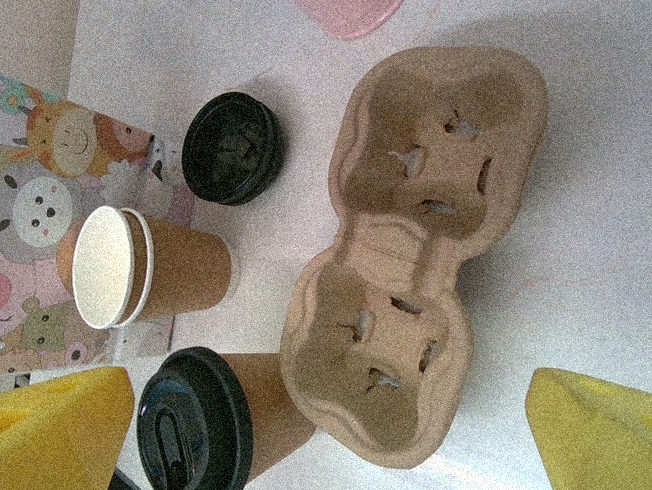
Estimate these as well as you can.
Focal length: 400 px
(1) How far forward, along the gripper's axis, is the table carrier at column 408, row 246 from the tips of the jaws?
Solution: 10.9 cm forward.
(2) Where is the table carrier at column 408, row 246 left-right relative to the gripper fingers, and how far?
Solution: Approximately 3.9 cm to the right.
